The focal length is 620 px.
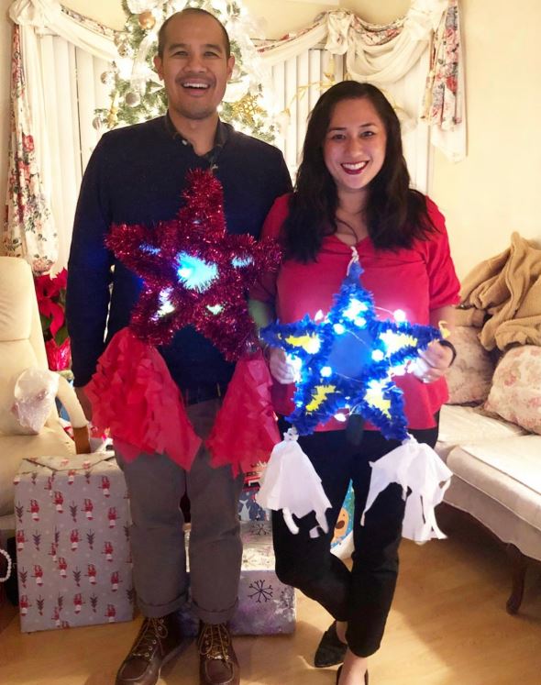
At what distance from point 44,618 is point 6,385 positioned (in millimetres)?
913

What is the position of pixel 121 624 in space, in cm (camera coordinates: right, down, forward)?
(-45, 85, 188)

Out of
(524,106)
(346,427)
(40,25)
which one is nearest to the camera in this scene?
(346,427)

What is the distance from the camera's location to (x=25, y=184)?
11.6ft

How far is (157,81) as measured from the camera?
2682 millimetres

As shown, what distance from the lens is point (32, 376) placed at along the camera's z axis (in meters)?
2.31

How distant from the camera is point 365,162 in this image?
131 cm

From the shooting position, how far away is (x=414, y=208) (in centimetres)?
137

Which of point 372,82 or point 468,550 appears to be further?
point 372,82

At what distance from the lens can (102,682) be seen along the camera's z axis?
1.64 metres

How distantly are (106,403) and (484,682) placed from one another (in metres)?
1.23

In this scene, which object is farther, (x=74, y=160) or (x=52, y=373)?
(x=74, y=160)

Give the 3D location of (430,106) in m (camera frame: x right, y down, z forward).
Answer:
(0.84, -1.24, 3.27)

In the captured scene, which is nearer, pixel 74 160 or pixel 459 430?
pixel 459 430

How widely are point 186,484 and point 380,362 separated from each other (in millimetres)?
622

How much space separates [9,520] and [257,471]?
0.82 m

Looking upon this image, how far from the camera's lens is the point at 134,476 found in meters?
1.49

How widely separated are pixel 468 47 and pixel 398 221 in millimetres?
2293

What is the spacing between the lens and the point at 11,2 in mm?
3479

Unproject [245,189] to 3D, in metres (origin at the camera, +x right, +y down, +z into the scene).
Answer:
(-0.06, -0.35, 1.42)

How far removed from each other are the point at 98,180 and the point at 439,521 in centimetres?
190

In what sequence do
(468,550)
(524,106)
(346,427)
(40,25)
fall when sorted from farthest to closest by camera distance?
1. (40,25)
2. (524,106)
3. (468,550)
4. (346,427)

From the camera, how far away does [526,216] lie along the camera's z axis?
2.84 meters
